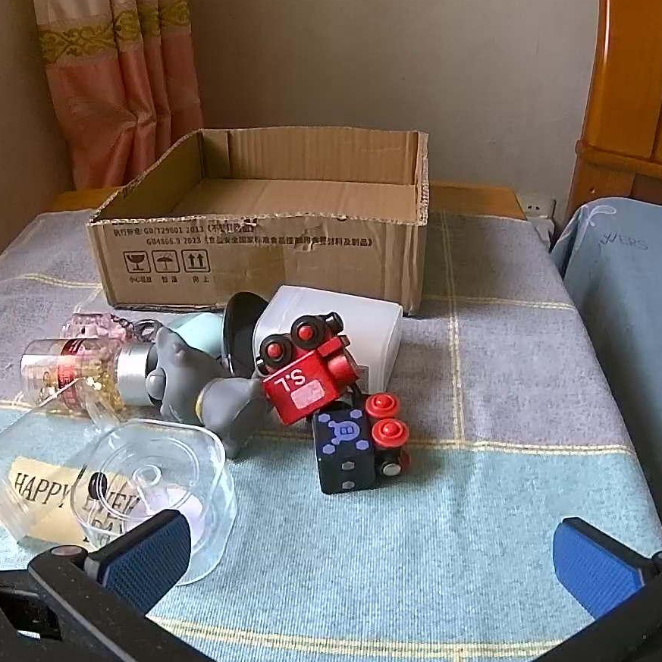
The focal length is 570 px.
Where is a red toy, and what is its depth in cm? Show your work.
Pixel: (306, 368)
Endpoints: (263, 390), (348, 342)
Size in the image = √((348 - 263)² + (390 - 342)²) = 98 px
Actual size ≈ 5.3 cm
Distance from the camera = focal length · actual size / size in the image = 570 · 5.3 / 98 = 30.8 cm
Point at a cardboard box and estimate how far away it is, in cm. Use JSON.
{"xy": [201, 252], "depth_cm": 38.2}
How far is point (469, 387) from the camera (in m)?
0.362
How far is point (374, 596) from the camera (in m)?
0.253
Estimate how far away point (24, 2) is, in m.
0.590
